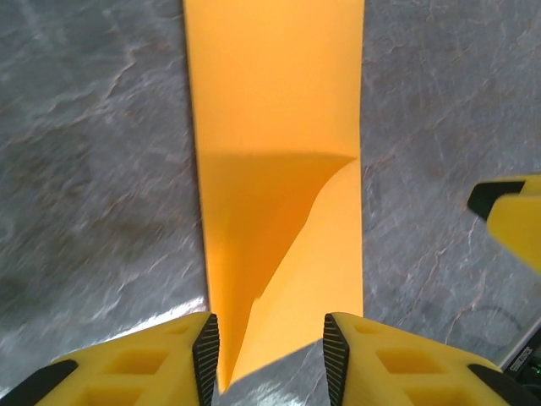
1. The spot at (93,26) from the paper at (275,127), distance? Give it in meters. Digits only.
0.076
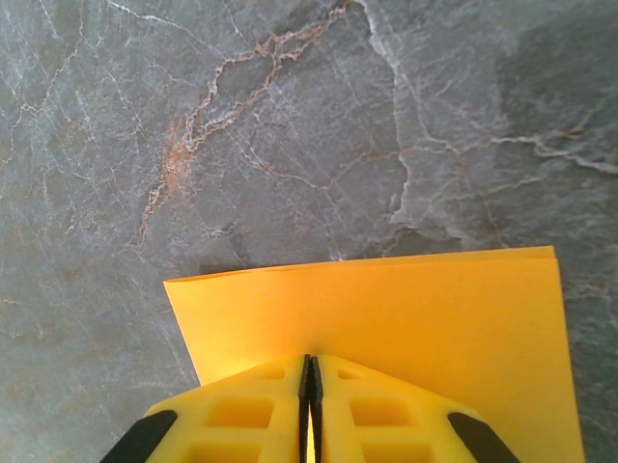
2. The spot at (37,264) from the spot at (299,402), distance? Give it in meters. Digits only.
0.163
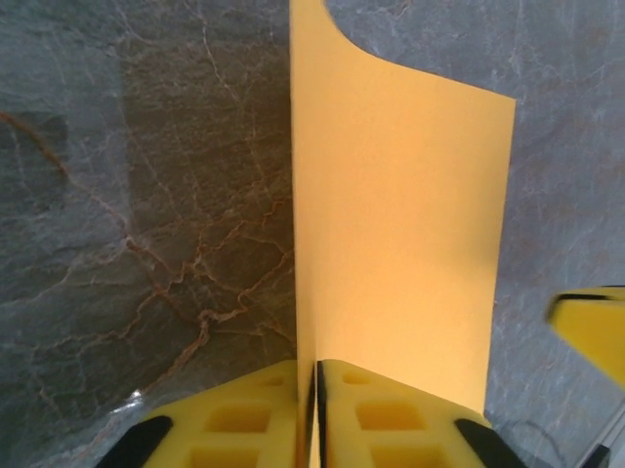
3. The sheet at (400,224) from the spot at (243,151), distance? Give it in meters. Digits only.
0.071
